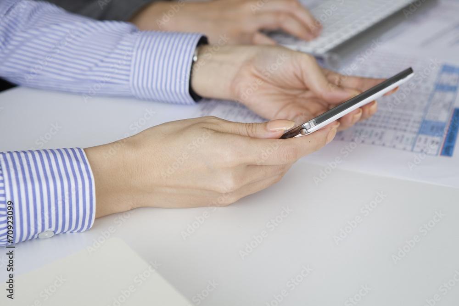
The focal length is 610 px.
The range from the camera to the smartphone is 0.507 metres.
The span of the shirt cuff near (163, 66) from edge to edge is 0.076 metres.
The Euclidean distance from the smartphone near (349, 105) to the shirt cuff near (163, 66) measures 0.236 metres.
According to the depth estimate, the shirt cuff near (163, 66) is 0.660 metres from the camera.
